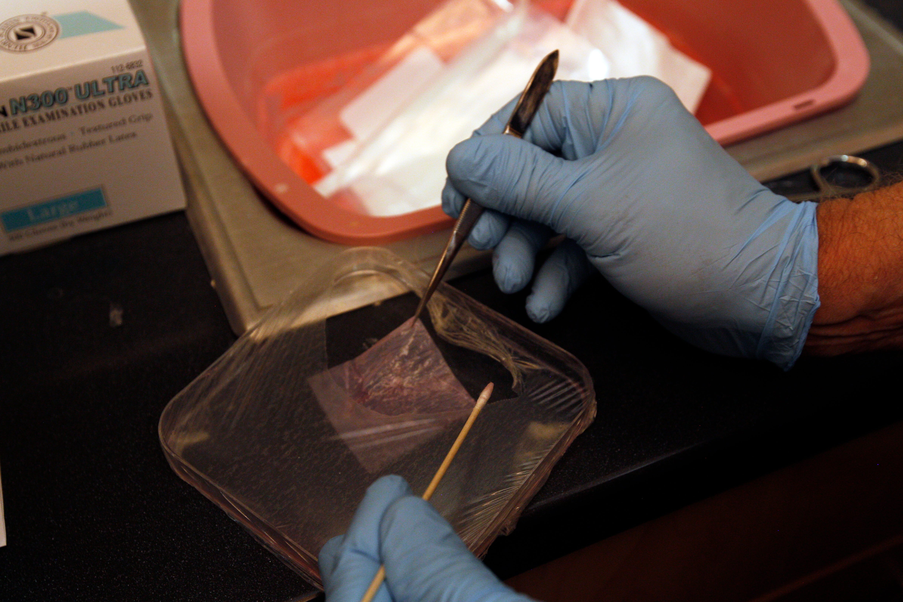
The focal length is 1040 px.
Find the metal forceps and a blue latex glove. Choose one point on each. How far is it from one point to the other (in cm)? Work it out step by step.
Metal forceps: pixel (513, 130), depth ~ 45.1 cm
Blue latex glove: pixel (640, 217), depth ~ 42.5 cm
Difference across the image ~ 6.4 cm
Depth difference = 45.1 - 42.5 = 2.6 cm
Straight-line distance = sqrt(difference across the image**2 + depth difference**2) = sqrt(6.4**2 + 2.6**2) = 6.9 cm
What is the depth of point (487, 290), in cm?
46.8
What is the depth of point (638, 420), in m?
0.430
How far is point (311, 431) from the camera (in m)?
0.419
